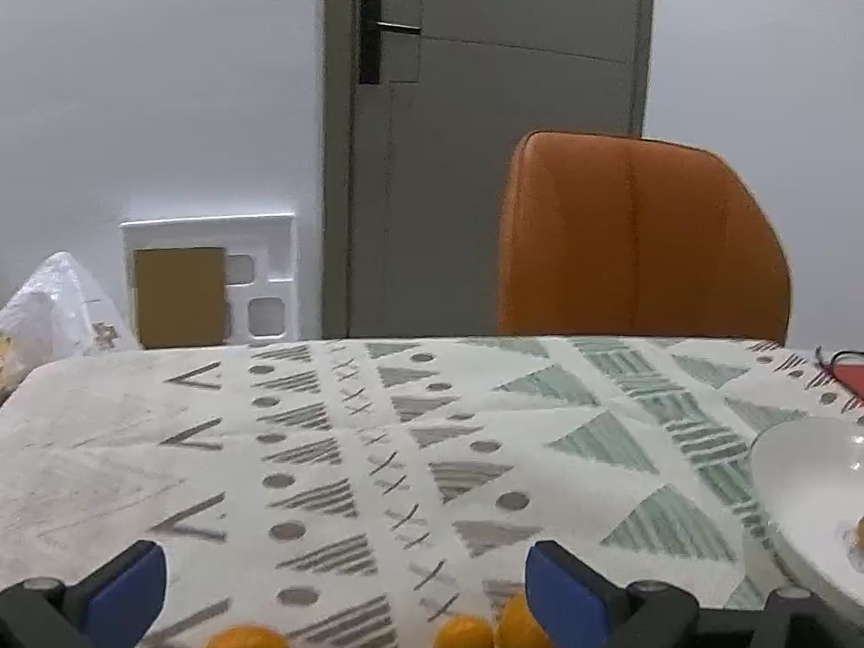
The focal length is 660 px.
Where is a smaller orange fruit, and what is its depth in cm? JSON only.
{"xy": [466, 639], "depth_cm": 25.7}
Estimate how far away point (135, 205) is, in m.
1.63
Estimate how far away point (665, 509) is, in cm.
34.9
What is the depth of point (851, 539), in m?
0.31
